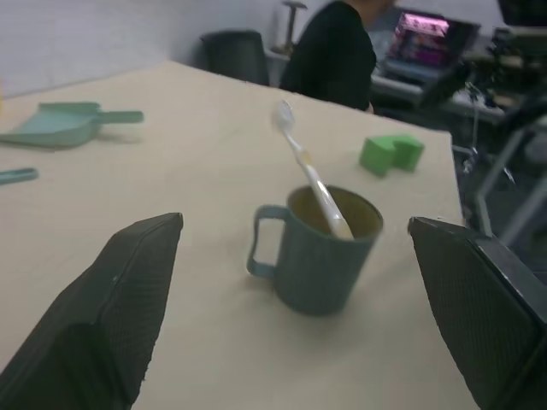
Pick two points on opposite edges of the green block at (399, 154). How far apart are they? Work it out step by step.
Actual size: about 10.4 cm
Opposite edges: (359, 158), (422, 153)
Apparent size = sqrt((422 - 359)^2 + (158 - 153)^2) = 63 px
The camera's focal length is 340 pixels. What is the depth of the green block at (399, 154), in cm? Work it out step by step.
Distance from the camera = focal length * actual size / apparent size = 340 * 10.4 / 63 = 56.1 cm
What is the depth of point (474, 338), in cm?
7.0
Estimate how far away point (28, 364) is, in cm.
5.2
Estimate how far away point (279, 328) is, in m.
0.267
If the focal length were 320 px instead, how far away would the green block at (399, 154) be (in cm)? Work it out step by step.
Distance from the camera = focal length * actual size / apparent size = 320 * 10.4 / 63 = 52.8 cm
